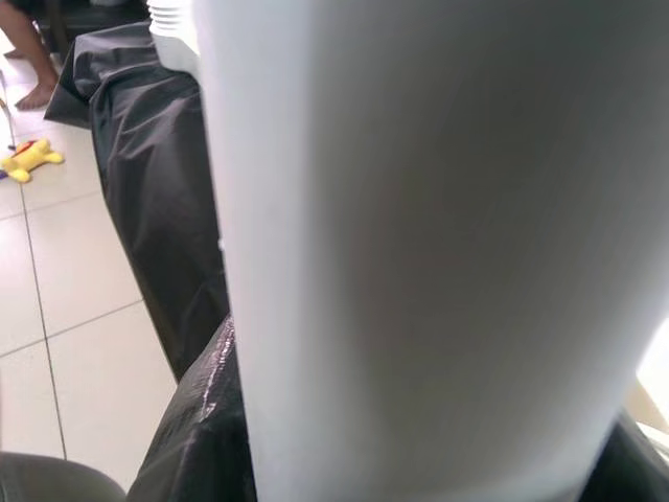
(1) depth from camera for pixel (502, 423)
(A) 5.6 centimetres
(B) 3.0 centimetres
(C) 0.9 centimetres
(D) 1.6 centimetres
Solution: (A) 5.6 centimetres
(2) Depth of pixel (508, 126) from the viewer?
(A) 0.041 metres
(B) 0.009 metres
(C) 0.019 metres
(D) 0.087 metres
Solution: (A) 0.041 metres
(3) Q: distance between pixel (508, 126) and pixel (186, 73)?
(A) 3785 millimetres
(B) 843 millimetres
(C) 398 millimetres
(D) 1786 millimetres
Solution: (C) 398 millimetres
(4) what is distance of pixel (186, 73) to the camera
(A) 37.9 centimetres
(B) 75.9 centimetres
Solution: (A) 37.9 centimetres
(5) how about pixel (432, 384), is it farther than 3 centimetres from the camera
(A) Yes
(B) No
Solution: (A) Yes
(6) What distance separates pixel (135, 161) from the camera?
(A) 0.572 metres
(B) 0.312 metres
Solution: (B) 0.312 metres
